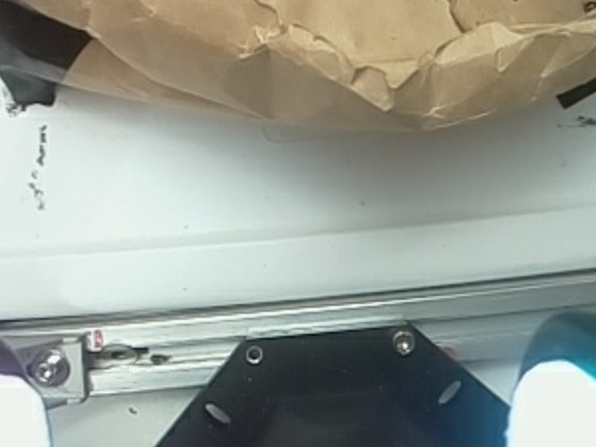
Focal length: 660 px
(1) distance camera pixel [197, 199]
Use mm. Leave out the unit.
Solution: 281
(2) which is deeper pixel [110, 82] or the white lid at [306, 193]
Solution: white lid at [306, 193]
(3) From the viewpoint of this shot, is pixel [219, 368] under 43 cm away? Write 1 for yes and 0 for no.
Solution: 1
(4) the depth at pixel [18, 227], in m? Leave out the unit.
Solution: 0.279
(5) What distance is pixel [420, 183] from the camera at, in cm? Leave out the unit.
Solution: 28.4
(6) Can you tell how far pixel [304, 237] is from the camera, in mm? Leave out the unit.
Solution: 283
